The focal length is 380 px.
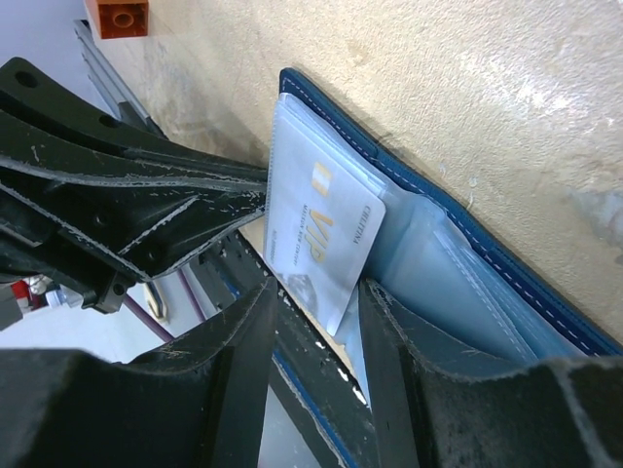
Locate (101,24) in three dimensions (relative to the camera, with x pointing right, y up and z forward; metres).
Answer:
(-0.145, 0.143, 0.253)

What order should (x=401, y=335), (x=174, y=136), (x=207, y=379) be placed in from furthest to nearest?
(x=174, y=136)
(x=401, y=335)
(x=207, y=379)

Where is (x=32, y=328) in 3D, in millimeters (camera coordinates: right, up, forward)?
(-1733, -532, 2286)

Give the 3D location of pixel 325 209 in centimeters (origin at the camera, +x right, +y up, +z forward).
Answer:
(0.2, 1.1, 13.6)

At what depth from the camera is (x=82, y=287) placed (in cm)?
18.1

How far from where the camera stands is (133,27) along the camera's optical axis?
0.267 metres

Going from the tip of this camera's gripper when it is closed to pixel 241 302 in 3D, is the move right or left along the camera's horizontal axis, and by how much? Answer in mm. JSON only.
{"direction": "left", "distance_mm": 22}

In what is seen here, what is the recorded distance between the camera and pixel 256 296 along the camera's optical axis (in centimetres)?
11.8

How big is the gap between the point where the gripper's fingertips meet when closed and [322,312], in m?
0.026

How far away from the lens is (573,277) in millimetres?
86

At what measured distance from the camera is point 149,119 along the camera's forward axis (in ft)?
1.158

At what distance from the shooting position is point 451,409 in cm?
5.0

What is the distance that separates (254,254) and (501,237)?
0.574ft

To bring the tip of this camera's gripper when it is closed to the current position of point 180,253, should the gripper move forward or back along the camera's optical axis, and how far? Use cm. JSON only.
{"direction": "forward", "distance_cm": 4.2}

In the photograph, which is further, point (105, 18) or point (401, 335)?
point (105, 18)

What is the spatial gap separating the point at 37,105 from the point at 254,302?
0.402ft

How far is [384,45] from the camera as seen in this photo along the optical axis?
0.107 metres

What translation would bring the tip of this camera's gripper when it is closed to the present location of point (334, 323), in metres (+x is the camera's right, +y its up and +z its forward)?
(0.008, -0.018, 0.016)

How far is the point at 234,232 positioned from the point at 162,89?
132 mm

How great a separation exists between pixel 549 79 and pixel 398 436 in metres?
0.078

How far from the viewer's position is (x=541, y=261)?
0.091 m

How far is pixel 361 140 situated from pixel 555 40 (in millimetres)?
58

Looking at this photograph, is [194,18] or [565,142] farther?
[194,18]

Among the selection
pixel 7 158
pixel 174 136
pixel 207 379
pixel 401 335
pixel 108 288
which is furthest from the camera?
pixel 174 136

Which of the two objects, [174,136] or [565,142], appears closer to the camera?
[565,142]

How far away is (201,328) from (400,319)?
51 mm

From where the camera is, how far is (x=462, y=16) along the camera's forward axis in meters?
0.087
